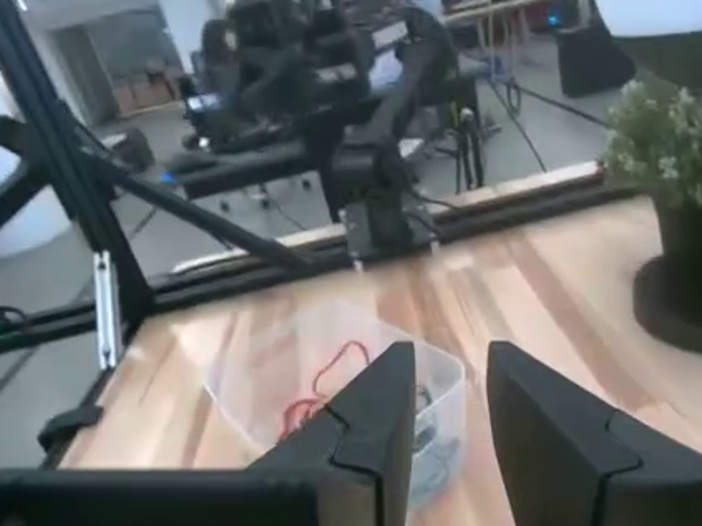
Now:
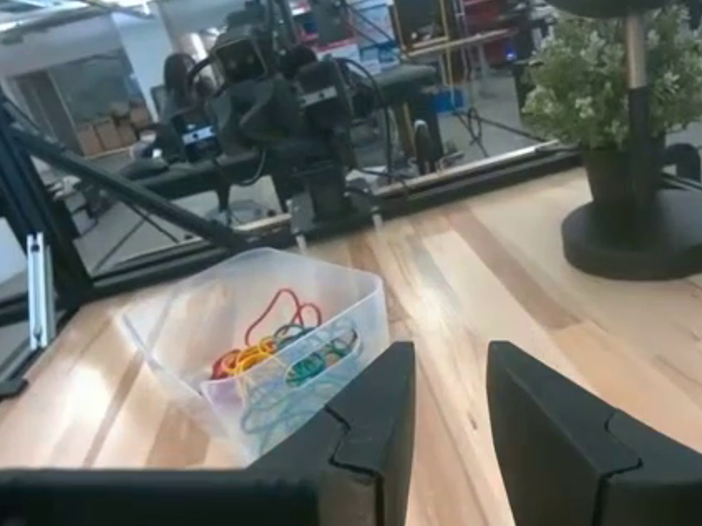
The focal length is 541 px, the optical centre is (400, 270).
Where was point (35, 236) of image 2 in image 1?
[101, 254]
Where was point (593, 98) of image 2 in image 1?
[678, 158]
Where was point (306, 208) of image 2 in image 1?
[362, 228]
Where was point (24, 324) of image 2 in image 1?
[90, 336]
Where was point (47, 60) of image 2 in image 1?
[83, 14]
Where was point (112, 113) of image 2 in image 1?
[146, 70]
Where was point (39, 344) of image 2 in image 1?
[108, 363]
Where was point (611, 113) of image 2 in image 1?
[696, 175]
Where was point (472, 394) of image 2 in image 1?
hidden
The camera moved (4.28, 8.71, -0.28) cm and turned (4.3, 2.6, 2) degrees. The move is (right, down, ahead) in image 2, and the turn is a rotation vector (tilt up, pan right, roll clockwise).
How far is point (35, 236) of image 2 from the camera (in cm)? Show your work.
In image 1: (101, 254)
Lens distortion: small
Corrected for the turn = (101, 254) rotated by (-4.3, -2.6, -2) degrees = (68, 306)
Disparity in y = 306 - 236 = 70 px
Pixels from centre = 306 - 270 = 36 px
Depth = (focal length * move down - pixels from centre * move ahead) / disparity = (541 * 8.71 - 36 * (-0.28)) / 70 = (4712.11 - (-10.08)) / 70 = 4722.19 / 70 = 67.5 cm
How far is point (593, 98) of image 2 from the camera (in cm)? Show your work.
In image 1: (678, 158)
Lens distortion: small
Corrected for the turn = (678, 158) rotated by (-4.3, -2.6, -2) degrees = (641, 193)
Disparity in y = 193 - 98 = 95 px
Pixels from centre = 193 - 270 = -77 px
Depth = (focal length * move down - pixels from centre * move ahead) / disparity = (541 * 8.71 - (-77) * (-0.28)) / 95 = (4712.11 - 21.56) / 95 = 4690.55 / 95 = 49.4 cm
